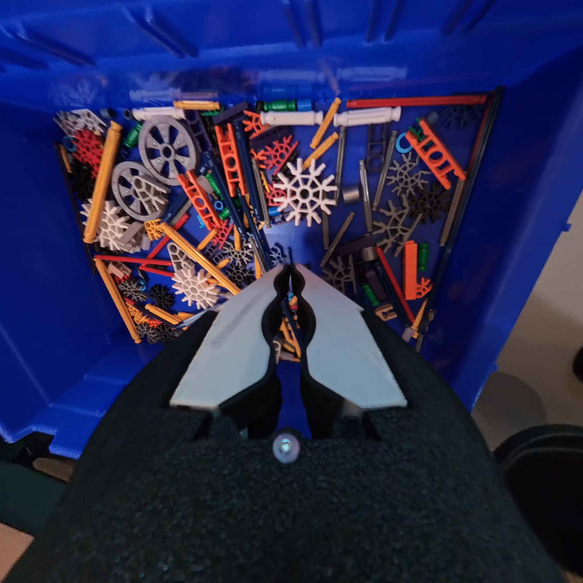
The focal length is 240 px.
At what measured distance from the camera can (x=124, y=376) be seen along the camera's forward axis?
0.664 feet

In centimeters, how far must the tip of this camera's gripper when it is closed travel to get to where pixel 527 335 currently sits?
17.1

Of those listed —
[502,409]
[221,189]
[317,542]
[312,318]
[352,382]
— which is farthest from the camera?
[502,409]

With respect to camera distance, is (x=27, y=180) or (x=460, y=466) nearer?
(x=460, y=466)

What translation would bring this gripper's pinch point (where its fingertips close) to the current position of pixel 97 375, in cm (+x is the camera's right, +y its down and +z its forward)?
(-16.1, 8.5, 5.1)

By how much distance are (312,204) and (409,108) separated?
0.07 meters

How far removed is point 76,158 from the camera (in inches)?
6.60

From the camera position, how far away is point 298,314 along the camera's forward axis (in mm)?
108

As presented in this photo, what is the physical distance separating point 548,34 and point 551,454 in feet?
0.58

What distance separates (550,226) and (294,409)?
0.17 metres

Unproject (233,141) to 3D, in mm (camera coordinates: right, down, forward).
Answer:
(-33, -85, 139)

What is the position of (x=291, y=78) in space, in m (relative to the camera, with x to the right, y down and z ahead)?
(0.000, -0.095, 0.109)

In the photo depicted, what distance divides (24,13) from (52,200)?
12.9 cm

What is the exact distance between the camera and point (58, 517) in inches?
1.78

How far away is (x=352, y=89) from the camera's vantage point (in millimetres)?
117

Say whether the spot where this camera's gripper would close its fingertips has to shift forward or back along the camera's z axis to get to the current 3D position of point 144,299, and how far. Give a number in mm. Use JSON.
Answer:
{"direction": "forward", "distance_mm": 62}

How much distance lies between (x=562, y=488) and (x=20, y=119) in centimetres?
36.8

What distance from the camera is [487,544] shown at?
0.129 ft

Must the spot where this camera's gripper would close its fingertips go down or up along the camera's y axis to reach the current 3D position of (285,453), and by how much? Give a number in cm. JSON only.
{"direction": "down", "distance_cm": 5.0}

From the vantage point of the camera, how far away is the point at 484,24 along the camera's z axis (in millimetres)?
73

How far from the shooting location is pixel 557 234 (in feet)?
0.32

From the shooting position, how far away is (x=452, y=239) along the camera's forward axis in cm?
14.2

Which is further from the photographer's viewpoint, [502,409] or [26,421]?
[502,409]

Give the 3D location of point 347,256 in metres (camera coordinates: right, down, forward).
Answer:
(0.037, -0.023, 0.162)

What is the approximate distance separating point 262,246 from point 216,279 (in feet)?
0.17

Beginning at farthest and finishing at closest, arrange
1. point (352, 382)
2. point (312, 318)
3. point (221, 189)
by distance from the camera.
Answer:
1. point (221, 189)
2. point (312, 318)
3. point (352, 382)

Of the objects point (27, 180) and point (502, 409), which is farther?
point (502, 409)
